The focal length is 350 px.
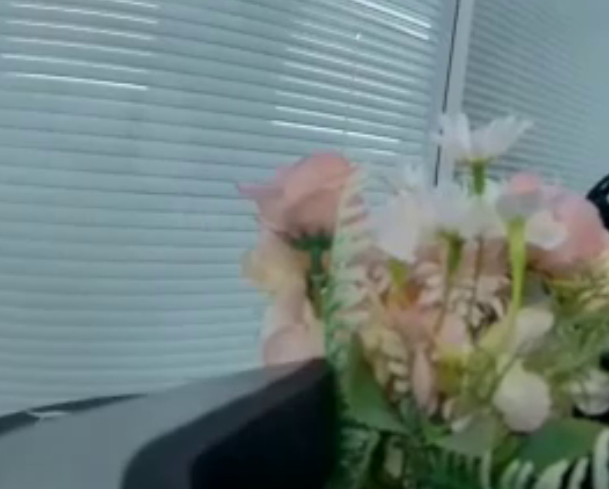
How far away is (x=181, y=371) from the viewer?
0.58 meters

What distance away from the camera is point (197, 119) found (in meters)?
0.49

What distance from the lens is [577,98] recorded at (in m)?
0.61

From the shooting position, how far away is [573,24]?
1.822 feet

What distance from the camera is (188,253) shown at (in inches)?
21.21

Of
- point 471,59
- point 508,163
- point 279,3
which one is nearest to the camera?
point 279,3

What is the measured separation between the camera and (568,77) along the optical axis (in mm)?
591

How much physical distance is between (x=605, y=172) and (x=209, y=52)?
3.186 ft

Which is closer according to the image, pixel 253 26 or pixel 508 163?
pixel 253 26

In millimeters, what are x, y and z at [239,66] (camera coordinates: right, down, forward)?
(-105, -242, 485)

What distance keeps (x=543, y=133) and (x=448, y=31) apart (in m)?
0.33

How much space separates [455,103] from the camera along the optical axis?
54.9cm

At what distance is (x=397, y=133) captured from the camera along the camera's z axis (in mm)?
556

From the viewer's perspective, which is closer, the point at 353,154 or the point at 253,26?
the point at 253,26

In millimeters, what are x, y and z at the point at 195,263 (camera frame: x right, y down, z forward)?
(-156, 27, 545)

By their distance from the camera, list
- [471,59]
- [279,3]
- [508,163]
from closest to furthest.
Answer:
[279,3] → [471,59] → [508,163]

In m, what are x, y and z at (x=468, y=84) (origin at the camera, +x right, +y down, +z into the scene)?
(0.284, -0.299, 0.552)

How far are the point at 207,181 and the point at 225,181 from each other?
0.03 meters

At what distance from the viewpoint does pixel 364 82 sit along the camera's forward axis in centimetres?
52.3

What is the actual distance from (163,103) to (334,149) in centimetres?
25.1

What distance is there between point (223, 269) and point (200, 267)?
1.29 inches

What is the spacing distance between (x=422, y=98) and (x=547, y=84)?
1.121 feet

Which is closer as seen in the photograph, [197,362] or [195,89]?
[195,89]
